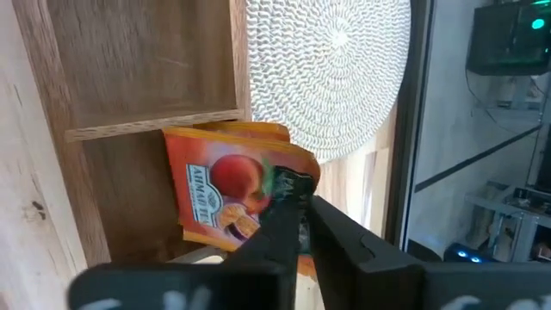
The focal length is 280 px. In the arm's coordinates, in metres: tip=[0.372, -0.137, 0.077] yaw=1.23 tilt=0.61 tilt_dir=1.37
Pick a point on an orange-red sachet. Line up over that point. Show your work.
Orange-red sachet: pixel (229, 191)
Spot straight below the gripper: (215, 154)
Error right in the image ~ -0.017 m (as if seen from straight overhead; perspective puts the point's pixel right of the landing spot)
Error up in the image ~ -0.001 m
Image right, in the arm's axes = (cos(yaw), sin(yaw)) = (cos(1.23), sin(1.23)) = (0.334, 0.942)
Image up, in the arm's axes = (-sin(yaw), cos(yaw)) = (-0.942, 0.334)
Move = error right * image right + error up * image up = -0.017 * (0.334, 0.942) + (-0.001) * (-0.942, 0.334) = (-0.005, -0.016) m
New position = tip + move = (0.372, -0.137) + (-0.005, -0.016) = (0.367, -0.153) m
Distance to move = sqrt((-0.005)**2 + (-0.016)**2) = 0.017 m
Lined up already (within 0.02 m)? 0.017 < 0.02, so yes
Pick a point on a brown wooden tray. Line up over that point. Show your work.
Brown wooden tray: pixel (129, 77)
Spot straight below the gripper: (215, 154)
Error right in the image ~ -0.043 m
Error up in the image ~ 0.047 m
Image right, in the arm's axes = (cos(yaw), sin(yaw)) = (cos(1.23), sin(1.23)) = (0.334, 0.942)
Image up, in the arm's axes = (-sin(yaw), cos(yaw)) = (-0.942, 0.334)
Move = error right * image right + error up * image up = -0.043 * (0.334, 0.942) + 0.047 * (-0.942, 0.334) = (-0.059, -0.025) m
New position = tip + move = (0.372, -0.137) + (-0.059, -0.025) = (0.313, -0.162) m
Distance to move = sqrt((-0.059)**2 + (-0.025)**2) = 0.064 m
Lined up already (within 0.02 m)? 0.064 >= 0.02, so no
